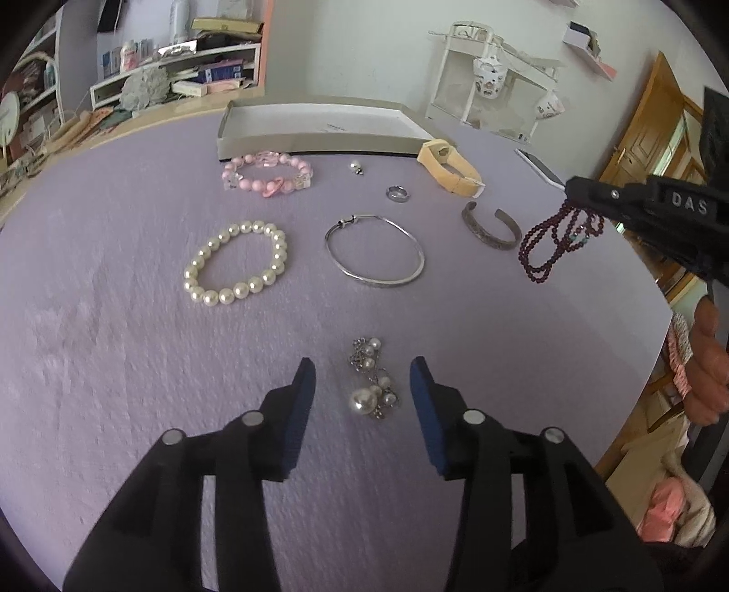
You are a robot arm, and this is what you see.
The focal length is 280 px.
**Question:** How far does the camera sit from the spot at pixel (537, 302)?
**Answer:** approx. 20.6 centimeters

**Question:** Distance of the spot at pixel (182, 154) from the lens?
**Answer:** approx. 24.7 centimeters

**Question:** Which one is farther, camera-wise: the spot at pixel (537, 198) or the spot at pixel (289, 192)?
**Answer:** the spot at pixel (537, 198)

**Question:** Find the depth of the spot at pixel (470, 377).
**Answer:** approx. 15.4 centimeters

**Question:** is the camera less than 30 centimeters away from the spot at pixel (238, 186)
Yes or no?
**Answer:** yes

